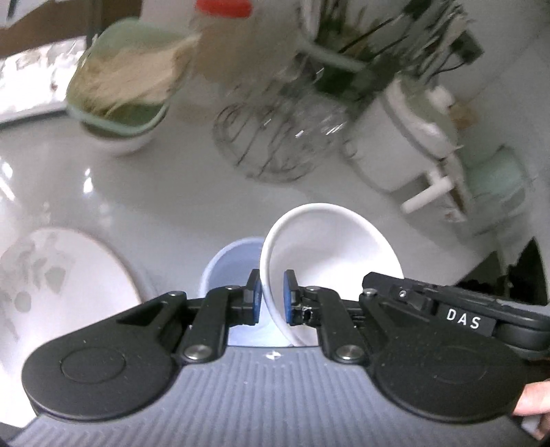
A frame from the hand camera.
Determine whether the white countertop at <172, 193> or the point at <143, 100> is closer to the camera.
Answer: The point at <143, 100>.
Depth-wise, how much farther is the point at <183, 116> than the white bowl at <330, 248>? I need it in millimeters.
Answer: Around 151 mm.
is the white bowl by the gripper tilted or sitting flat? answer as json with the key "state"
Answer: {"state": "tilted"}
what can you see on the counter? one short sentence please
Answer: there are some bowls, a plate, a green basket-like container, a wire rack and a white utensil holder.
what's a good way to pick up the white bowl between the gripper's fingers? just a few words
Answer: pinch it gently by the rim
